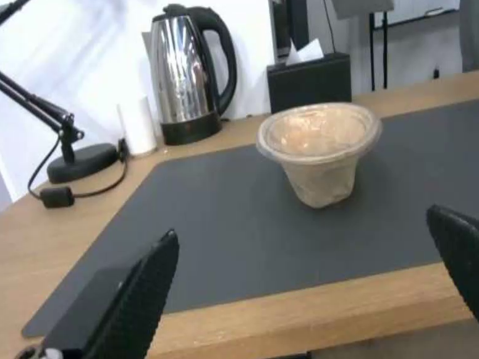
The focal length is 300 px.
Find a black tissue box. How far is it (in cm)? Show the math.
Location: (317, 81)
Edges: (269, 88), (349, 76)
Size in pixels = sqrt((349 - 269)^2 + (88 - 76)^2) = 81 px
Physical size: about 19.5 cm
Distance from the camera = focal length * physical size / size in pixels = 300 * 19.5 / 81 = 72.2 cm
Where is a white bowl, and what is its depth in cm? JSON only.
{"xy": [317, 141], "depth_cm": 44.4}
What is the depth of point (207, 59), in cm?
72.6
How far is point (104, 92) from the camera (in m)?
0.83
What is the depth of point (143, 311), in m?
0.09
